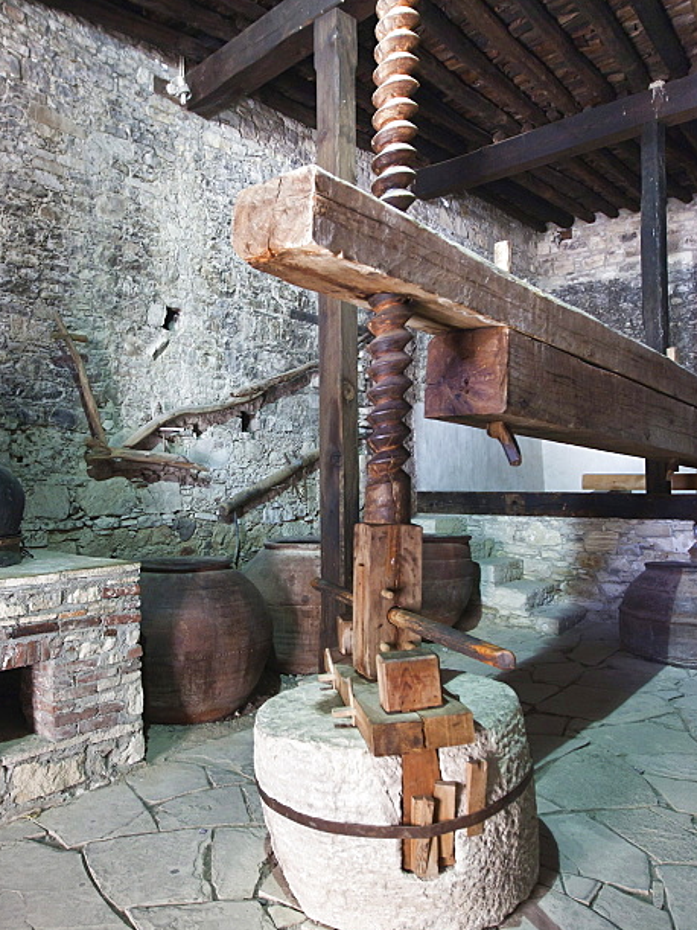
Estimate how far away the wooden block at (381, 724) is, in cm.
200.0
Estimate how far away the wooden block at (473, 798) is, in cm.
204.1
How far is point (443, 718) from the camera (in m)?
2.03
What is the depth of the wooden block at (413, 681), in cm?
212.1
